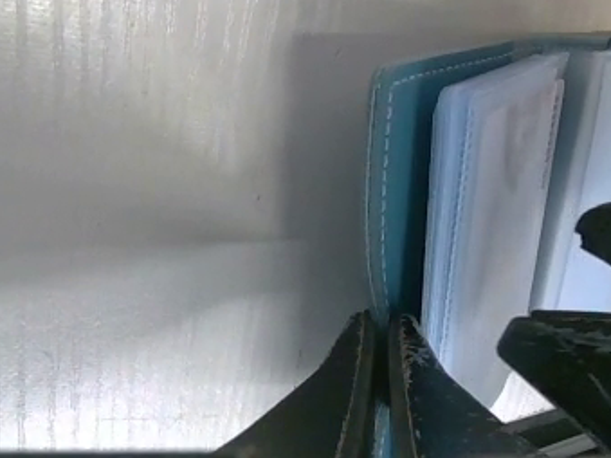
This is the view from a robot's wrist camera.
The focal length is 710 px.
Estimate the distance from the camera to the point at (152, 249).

The point at (152, 249) sits about 14.2 centimeters away.

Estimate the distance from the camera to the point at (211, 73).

The point at (211, 73) sits about 13.4 centimeters away.

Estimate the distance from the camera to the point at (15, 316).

The point at (15, 316) sits about 13.3 centimeters away.

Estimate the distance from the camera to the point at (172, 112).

The point at (172, 112) sits about 13.3 centimeters away.

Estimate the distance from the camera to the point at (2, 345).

The point at (2, 345) sits about 13.4 centimeters away.

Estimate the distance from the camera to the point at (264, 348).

The point at (264, 348) sits about 16.6 centimeters away.

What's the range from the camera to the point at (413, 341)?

Roughly 12.1 centimeters from the viewpoint.

